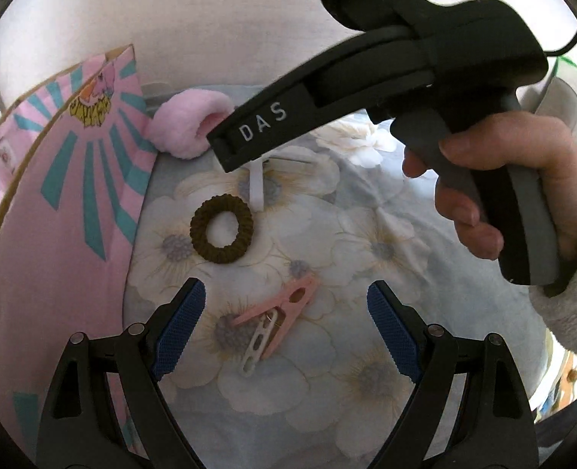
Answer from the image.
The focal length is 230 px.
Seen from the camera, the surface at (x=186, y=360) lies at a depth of 12.0 centimetres.
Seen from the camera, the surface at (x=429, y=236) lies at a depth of 18.5 centimetres.
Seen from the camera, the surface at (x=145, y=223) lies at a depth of 16.3 centimetres.
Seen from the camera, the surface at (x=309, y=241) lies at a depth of 17.3 centimetres.
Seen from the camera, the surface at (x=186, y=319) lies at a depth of 9.1 centimetres.
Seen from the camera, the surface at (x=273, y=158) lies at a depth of 21.2 centimetres.
